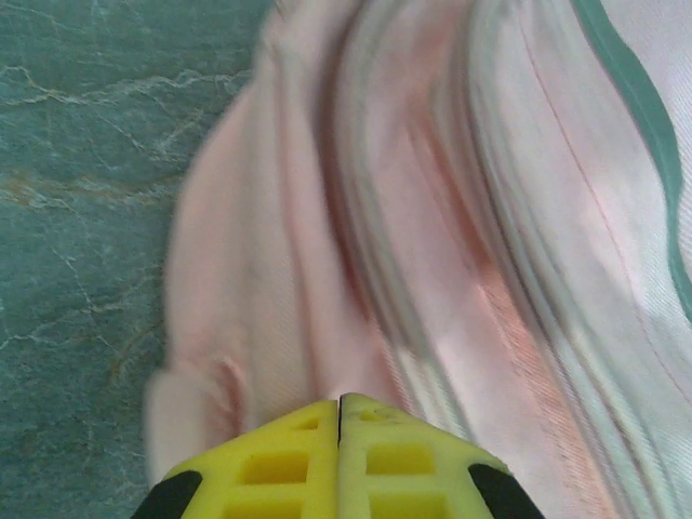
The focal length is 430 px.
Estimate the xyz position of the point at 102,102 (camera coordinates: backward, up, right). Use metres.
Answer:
(-0.135, 0.051, -0.077)

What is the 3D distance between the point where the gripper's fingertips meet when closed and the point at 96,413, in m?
0.08

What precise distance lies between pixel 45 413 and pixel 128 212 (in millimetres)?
63

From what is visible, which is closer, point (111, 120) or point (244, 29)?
point (111, 120)

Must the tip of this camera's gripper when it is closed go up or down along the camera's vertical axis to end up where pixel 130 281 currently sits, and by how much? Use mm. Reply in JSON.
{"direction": "up", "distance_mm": 28}

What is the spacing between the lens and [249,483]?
0.06 m

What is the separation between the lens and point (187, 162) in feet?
0.48

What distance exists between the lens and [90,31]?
13.6 centimetres

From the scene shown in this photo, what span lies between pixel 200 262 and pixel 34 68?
0.248 ft

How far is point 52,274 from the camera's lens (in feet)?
0.40

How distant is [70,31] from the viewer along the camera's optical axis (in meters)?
0.13

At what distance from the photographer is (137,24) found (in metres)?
0.14

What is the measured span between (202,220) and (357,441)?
9.5 centimetres

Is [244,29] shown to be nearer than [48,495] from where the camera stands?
No

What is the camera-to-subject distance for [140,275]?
13.5cm

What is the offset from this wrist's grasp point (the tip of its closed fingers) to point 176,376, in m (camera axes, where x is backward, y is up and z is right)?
(-0.039, -0.002, -0.052)

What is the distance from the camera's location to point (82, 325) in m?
0.13

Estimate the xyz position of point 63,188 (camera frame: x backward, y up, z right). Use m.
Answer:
(-0.127, 0.022, -0.084)

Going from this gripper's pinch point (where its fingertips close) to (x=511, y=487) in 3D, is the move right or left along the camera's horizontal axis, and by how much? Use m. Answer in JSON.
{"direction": "right", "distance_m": 0.022}

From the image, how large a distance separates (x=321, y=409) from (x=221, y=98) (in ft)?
0.40

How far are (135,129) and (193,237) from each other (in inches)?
1.60

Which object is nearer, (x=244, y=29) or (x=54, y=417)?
(x=54, y=417)

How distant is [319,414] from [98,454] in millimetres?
85

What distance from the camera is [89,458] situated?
0.12m

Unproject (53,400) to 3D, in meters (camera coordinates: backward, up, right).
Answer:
(-0.120, -0.040, -0.082)
